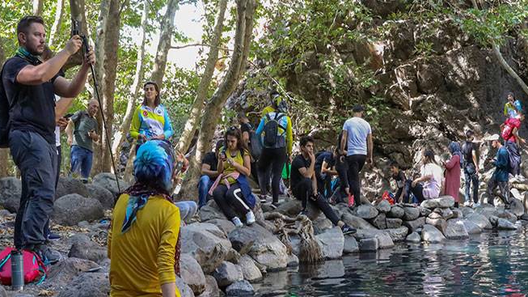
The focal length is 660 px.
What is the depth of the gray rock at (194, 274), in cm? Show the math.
Endpoints: (180, 257), (205, 290)
True size ≈ 36.0 cm
Size in pixels = √((205 − 180)² + (290 − 257)²) = 41 px
Depth = focal length × true size / size in pixels = 660 × 36.0 / 41 = 579.5 cm
